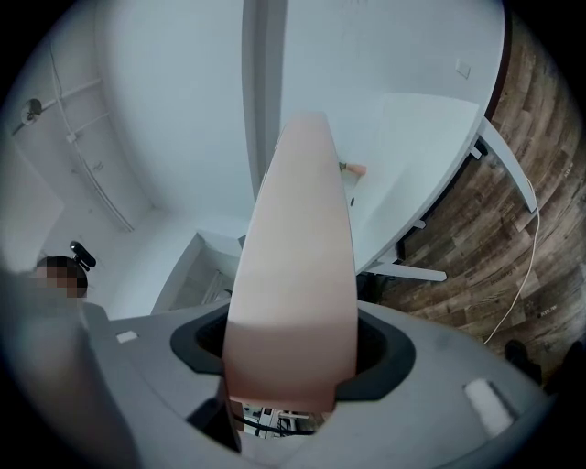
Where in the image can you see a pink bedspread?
No pink bedspread visible.

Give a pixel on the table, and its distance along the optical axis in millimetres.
column 412, row 165, 349 mm

